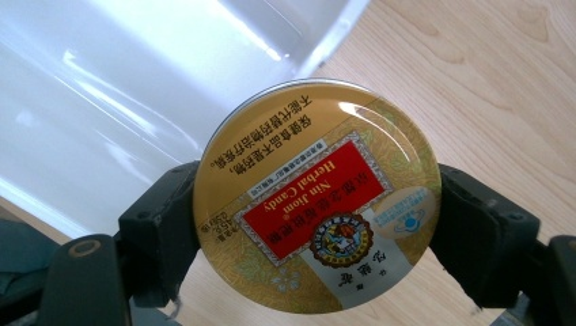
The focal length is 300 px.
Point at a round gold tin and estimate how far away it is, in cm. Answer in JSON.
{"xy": [317, 193], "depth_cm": 7.8}
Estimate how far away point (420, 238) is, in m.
0.083
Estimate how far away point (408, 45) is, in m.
0.248
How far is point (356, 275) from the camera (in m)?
0.084
